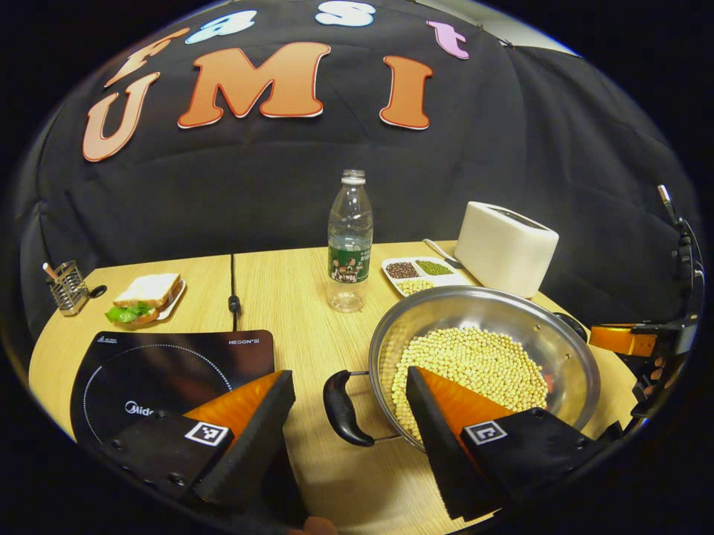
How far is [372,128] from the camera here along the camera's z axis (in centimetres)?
49.3

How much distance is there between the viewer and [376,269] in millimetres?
478

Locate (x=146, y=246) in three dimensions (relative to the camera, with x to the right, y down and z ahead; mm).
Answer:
(-549, -66, 440)

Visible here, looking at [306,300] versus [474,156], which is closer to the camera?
[306,300]

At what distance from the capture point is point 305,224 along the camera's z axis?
0.571m

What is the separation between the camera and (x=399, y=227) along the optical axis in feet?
2.153

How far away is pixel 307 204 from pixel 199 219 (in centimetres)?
27.0

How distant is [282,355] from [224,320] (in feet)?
0.364

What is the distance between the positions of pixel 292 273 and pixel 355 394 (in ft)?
0.934

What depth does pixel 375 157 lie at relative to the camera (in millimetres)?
537

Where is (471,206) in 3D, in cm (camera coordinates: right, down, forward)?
(24.3, -14.6, 44.9)

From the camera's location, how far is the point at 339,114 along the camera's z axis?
0.450m

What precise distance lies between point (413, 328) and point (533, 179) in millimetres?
760

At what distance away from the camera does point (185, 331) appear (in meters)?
0.251

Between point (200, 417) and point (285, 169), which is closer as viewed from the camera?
point (200, 417)

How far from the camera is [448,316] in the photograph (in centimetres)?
29.1

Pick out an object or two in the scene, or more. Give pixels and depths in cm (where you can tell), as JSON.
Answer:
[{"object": "clear water bottle", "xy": [349, 241]}, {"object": "plate", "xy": [172, 305], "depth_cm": 29.1}, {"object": "black induction cooktop", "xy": [166, 371], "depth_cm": 14.9}, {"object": "small wire holder", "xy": [66, 287]}, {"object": "pot", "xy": [485, 366], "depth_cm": 23.6}, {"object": "white divided dish", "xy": [424, 273], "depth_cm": 45.4}]

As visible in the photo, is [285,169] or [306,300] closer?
[306,300]
